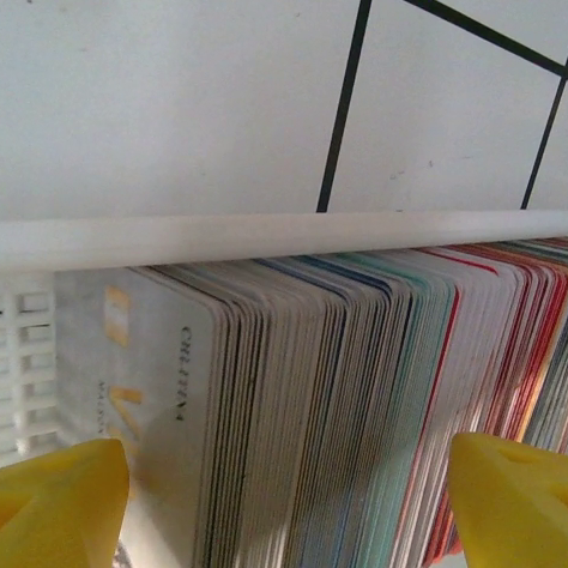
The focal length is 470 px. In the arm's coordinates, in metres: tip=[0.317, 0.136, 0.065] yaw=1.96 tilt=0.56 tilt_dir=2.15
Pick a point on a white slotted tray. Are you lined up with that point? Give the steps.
White slotted tray: at (251, 239)
Going straight down, the gripper lands at: (284, 460)
Offset right in the image: about 0.000 m
Offset up in the image: about 0.043 m
Image right, in the arm's axes = (cos(yaw), sin(yaw)) = (cos(1.96), sin(1.96)) = (-0.379, 0.925)
Image up, in the arm's axes = (-sin(yaw), cos(yaw)) = (-0.925, -0.379)
Move = offset right * image right + offset up * image up = 0.000 * (-0.379, 0.925) + 0.043 * (-0.925, -0.379) = (-0.040, -0.016) m
Goal = tip + move = (0.317, 0.136) + (-0.040, -0.016) = (0.277, 0.120) m
Length of the move = sqrt((-0.040)^2 + (-0.016)^2) = 0.043 m
Lined up (within 0.02 m)? 0.043 >= 0.02, so no
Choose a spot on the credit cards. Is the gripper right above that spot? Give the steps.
Credit cards: at (372, 388)
Going straight down, the gripper lands at: (284, 460)
Offset right in the image: about 0.016 m
Offset up in the image: about 0.014 m
Image right, in the arm's axes = (cos(yaw), sin(yaw)) = (cos(1.96), sin(1.96)) = (-0.379, 0.925)
Image up, in the arm's axes = (-sin(yaw), cos(yaw)) = (-0.925, -0.379)
Move = offset right * image right + offset up * image up = 0.016 * (-0.379, 0.925) + 0.014 * (-0.925, -0.379) = (-0.019, 0.009) m
Goal = tip + move = (0.317, 0.136) + (-0.019, 0.009) = (0.298, 0.145) m
Length of the move = sqrt((-0.019)^2 + 0.009^2) = 0.021 m
Lined up (within 0.02 m)? 0.021 >= 0.02, so no
